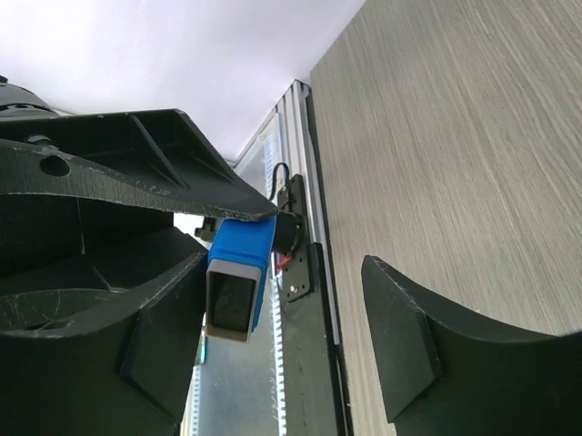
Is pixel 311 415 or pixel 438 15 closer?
pixel 438 15

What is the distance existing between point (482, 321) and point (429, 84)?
14.38 inches

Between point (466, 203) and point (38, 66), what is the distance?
700 millimetres

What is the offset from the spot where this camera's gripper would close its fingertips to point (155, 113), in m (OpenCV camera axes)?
(-0.061, -0.067, 0.015)

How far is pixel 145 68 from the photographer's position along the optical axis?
623 millimetres

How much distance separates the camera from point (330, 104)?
554mm

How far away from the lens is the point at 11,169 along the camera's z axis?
123 millimetres

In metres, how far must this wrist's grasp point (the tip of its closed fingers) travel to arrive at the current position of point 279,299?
0.424

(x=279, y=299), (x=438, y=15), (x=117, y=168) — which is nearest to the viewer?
(x=117, y=168)

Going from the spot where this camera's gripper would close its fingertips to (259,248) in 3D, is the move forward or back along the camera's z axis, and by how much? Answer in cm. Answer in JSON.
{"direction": "back", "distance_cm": 2.3}

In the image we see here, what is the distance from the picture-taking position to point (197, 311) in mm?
125

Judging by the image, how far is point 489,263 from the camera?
28.9 cm

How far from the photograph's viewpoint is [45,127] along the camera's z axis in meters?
0.136

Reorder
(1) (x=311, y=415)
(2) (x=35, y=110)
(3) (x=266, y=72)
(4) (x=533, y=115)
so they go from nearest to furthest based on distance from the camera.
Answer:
(2) (x=35, y=110) → (4) (x=533, y=115) → (1) (x=311, y=415) → (3) (x=266, y=72)

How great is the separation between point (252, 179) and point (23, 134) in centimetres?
62.6

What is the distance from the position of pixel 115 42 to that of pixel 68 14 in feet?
0.227

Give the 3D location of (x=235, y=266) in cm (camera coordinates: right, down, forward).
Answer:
(-1.9, 1.7, 12.1)

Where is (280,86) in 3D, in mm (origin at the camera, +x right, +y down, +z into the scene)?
(-23, -253, 687)

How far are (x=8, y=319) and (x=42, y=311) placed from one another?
0.012 meters

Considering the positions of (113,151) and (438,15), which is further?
(438,15)

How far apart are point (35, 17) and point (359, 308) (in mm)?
631

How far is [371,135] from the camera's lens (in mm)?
452

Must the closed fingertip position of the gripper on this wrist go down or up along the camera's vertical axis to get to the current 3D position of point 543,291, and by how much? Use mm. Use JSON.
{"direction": "down", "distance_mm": 35}

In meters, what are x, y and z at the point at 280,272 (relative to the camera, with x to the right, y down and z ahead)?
(-0.019, 0.089, 0.570)

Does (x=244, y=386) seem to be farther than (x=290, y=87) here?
No

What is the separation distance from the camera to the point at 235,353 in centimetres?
66.2

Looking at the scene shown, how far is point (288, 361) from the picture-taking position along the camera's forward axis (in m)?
0.501
